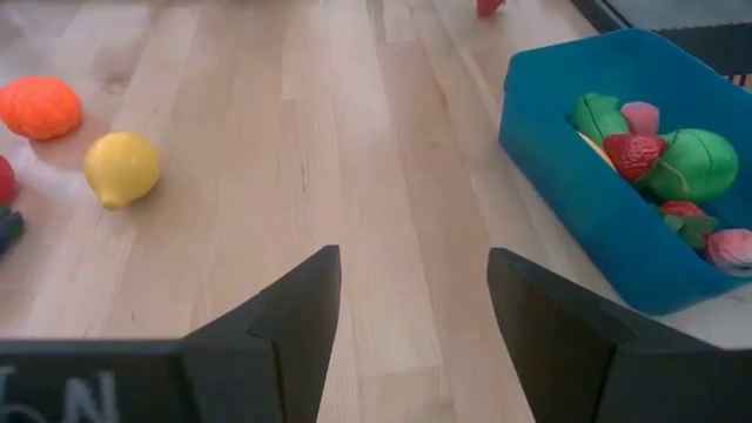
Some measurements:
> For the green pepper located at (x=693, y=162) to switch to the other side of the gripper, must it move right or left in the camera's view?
left
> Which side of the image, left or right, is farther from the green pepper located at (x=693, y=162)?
left
